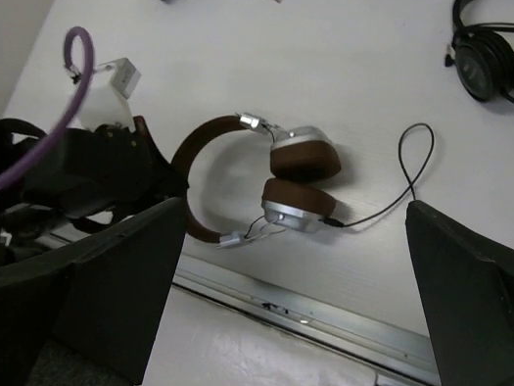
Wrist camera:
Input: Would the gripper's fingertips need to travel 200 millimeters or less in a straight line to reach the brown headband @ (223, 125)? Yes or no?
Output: no
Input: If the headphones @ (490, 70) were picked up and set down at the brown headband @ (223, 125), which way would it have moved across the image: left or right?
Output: left
